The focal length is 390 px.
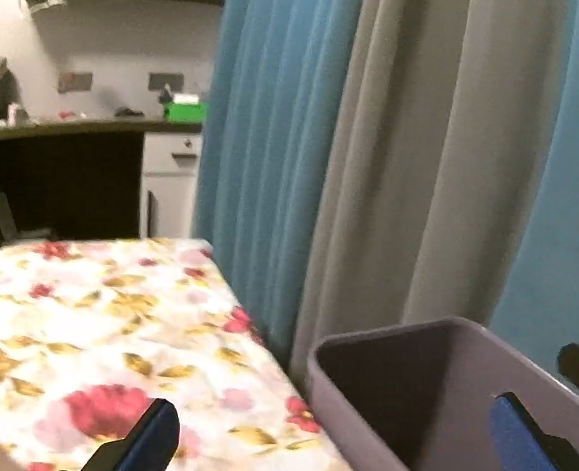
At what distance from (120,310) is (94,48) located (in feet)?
5.61

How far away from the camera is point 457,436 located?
1.297 feet

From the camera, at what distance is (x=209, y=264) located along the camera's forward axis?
21.83 inches

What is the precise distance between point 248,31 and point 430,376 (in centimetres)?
96.3

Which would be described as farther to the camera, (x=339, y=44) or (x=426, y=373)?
(x=339, y=44)

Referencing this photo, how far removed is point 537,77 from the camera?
32.5cm

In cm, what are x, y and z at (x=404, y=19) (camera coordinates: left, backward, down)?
(-13.0, -40.6, -27.3)

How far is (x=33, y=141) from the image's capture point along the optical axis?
128.5 centimetres

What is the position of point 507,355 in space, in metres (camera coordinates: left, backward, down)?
(-0.238, -0.355, 0.126)

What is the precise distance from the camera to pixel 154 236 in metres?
1.41

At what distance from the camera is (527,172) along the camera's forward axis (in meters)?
0.35

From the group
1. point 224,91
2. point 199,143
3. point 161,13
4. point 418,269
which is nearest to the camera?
point 418,269

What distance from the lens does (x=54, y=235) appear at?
4.636ft

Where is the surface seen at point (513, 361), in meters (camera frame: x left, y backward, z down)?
(-0.241, -0.346, 0.130)

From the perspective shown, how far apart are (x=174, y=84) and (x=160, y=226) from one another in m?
0.82

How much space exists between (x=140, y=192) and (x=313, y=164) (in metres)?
0.98

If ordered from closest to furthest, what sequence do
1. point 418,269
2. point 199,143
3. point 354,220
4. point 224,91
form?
point 418,269
point 354,220
point 224,91
point 199,143

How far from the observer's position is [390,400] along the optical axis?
387 millimetres

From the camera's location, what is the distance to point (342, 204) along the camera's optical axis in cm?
48.7

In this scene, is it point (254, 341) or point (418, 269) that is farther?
point (418, 269)

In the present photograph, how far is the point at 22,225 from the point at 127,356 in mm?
1499

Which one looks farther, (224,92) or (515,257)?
(224,92)

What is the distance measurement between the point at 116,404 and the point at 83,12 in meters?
1.93
